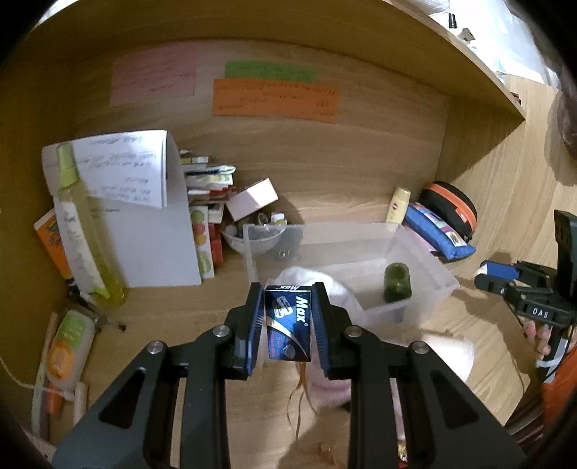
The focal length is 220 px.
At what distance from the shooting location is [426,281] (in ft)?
0.915

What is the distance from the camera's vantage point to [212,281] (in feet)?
0.991

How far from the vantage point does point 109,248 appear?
0.223 metres

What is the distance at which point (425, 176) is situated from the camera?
0.467m

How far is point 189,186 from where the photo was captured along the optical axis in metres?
0.231

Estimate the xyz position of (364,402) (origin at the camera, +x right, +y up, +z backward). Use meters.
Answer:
(0.020, -0.045, -0.043)

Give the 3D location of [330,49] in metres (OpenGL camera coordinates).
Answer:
(0.068, 0.295, -0.261)

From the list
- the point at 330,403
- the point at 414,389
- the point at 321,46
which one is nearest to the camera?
the point at 414,389

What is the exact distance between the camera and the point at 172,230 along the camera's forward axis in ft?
0.793

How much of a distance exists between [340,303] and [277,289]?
13.4 centimetres

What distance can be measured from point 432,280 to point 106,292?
448 millimetres

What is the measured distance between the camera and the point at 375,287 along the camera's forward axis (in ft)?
1.045

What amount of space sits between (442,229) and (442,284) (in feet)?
0.573

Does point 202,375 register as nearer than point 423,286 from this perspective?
Yes

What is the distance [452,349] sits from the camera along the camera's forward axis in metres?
0.155

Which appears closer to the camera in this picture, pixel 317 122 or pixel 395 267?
pixel 395 267

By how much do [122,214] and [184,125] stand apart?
16.7cm

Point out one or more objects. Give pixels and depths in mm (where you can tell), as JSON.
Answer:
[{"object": "blue Max box", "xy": [289, 327], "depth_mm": 109}, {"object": "clear plastic bin", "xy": [426, 260]}]
